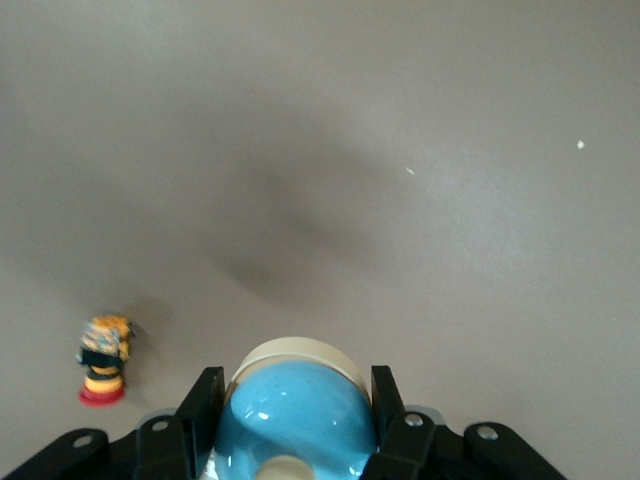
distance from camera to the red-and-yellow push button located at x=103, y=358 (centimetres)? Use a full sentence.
The red-and-yellow push button located at x=103, y=358 appears at a camera distance of 34.4 centimetres.
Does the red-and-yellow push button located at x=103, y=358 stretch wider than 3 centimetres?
Yes.
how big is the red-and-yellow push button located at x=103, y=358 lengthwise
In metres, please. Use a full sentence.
The span of the red-and-yellow push button located at x=103, y=358 along its longest direction is 0.081 metres.
